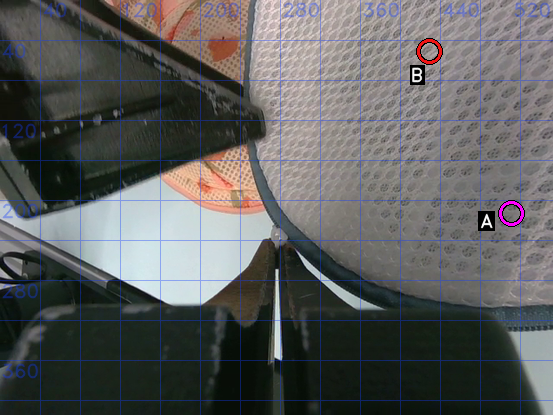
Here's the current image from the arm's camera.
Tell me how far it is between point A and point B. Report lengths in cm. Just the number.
5.9

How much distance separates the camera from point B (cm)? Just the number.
11.2

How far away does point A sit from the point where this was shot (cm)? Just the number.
9.5

